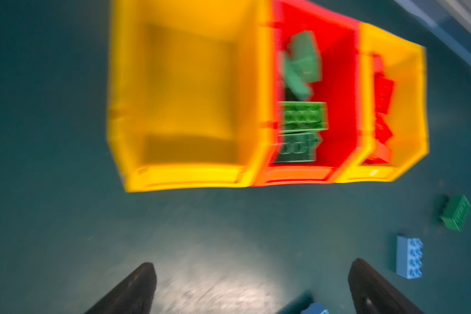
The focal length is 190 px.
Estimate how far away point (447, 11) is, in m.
0.366
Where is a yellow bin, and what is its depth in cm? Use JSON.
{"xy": [402, 54], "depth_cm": 27.0}
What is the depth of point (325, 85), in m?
0.267
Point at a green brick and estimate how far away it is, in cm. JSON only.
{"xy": [304, 115], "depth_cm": 22.1}
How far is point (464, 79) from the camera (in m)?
0.455
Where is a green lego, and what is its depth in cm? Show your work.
Location: (455, 213)
Edge pixels: (448, 228), (466, 197)
Size in the image = √((466 - 448)² + (228 - 197)²) = 36 px
Real size ≈ 7.5 cm
Depth = focal length · real size / size in the image = 190 · 7.5 / 36 = 39.6 cm
